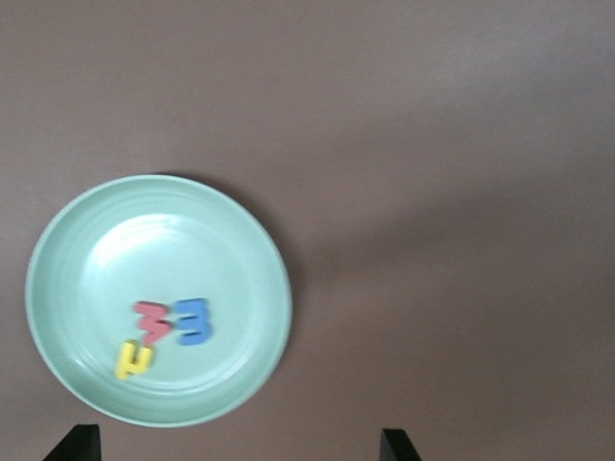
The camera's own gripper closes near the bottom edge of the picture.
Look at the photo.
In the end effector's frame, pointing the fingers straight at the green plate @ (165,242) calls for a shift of 73 millimeters left and 68 millimeters up.
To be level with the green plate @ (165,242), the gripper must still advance 213 millimeters.
